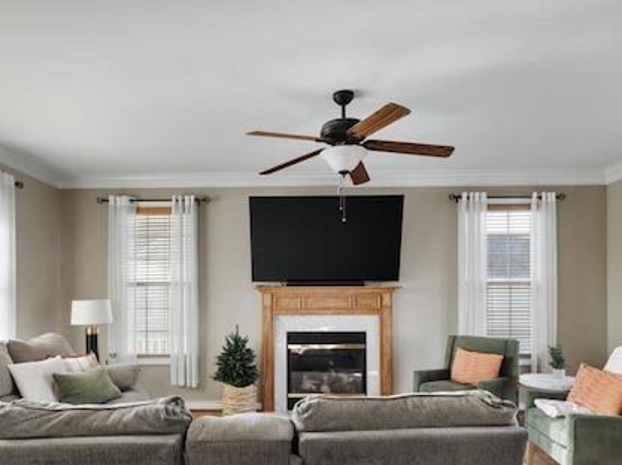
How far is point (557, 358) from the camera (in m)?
3.799
